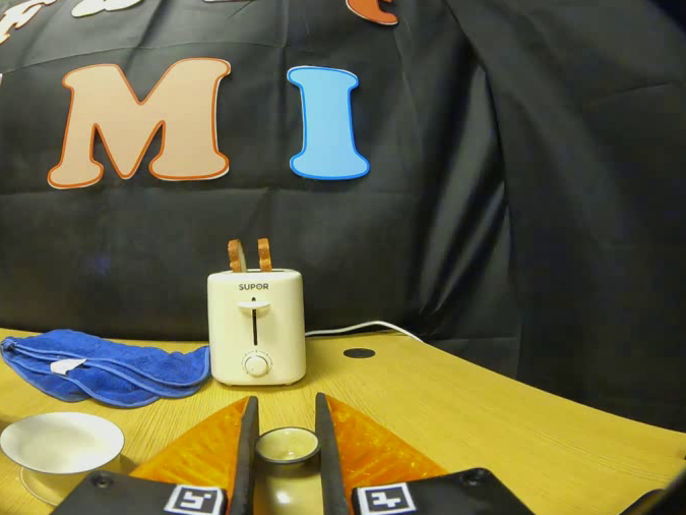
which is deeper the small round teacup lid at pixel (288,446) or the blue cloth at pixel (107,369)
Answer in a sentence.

Between the small round teacup lid at pixel (288,446) and the blue cloth at pixel (107,369), the object deeper in the scene is the blue cloth.

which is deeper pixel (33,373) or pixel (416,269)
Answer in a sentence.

Between pixel (33,373) and pixel (416,269), the object deeper in the scene is pixel (416,269).

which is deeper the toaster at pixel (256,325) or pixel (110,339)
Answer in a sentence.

Between the toaster at pixel (256,325) and pixel (110,339), the object deeper in the scene is pixel (110,339).

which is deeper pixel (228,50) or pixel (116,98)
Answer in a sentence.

Between pixel (228,50) and pixel (116,98), the object deeper in the scene is pixel (228,50).

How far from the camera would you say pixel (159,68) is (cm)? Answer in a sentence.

From the lens, pixel (159,68) is about 50.5 cm away.

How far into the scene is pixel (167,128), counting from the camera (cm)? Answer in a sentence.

The z-distance from the camera to pixel (167,128) is 52.6 cm.

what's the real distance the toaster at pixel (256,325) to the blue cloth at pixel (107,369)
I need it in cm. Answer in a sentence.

The straight-line distance between the toaster at pixel (256,325) and the blue cloth at pixel (107,369) is 22.0 cm.

